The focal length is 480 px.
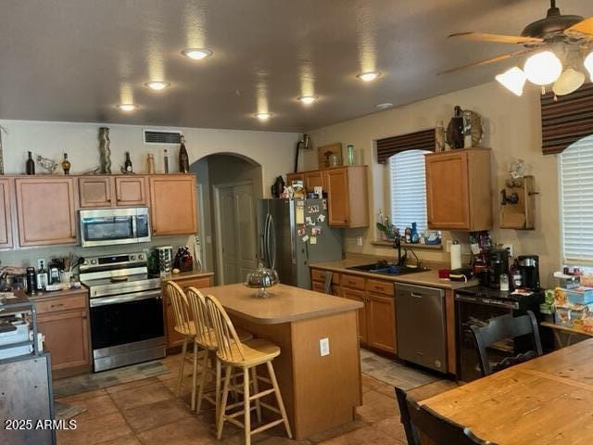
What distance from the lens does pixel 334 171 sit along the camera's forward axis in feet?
19.3

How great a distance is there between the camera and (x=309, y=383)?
3307 millimetres

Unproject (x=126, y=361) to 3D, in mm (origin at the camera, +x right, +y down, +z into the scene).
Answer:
(-1795, 1463, 5016)

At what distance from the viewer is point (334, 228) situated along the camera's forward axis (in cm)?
611

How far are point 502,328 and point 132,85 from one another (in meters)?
3.24

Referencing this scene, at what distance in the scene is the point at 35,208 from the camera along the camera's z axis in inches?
191

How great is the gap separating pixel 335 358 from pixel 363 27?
2216mm

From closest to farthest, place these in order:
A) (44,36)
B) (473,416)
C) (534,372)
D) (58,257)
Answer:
(473,416), (534,372), (44,36), (58,257)

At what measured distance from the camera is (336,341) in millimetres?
3416

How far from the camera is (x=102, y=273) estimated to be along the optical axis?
536 cm

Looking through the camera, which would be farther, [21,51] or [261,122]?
[261,122]

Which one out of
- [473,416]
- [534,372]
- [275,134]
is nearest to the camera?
[473,416]

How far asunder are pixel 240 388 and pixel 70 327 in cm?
209

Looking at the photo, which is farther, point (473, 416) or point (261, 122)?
point (261, 122)

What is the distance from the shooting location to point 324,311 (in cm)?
331

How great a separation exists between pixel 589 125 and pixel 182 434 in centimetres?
381

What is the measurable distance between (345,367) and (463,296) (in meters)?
1.26

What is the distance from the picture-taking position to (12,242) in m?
4.77

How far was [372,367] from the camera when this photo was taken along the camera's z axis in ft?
15.3

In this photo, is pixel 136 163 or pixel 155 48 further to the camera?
pixel 136 163

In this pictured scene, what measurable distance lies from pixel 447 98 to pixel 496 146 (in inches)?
28.8

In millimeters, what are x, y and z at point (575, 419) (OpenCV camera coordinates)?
(1022, 721, 1738)

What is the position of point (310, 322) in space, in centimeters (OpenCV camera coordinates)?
(10, 69, 330)
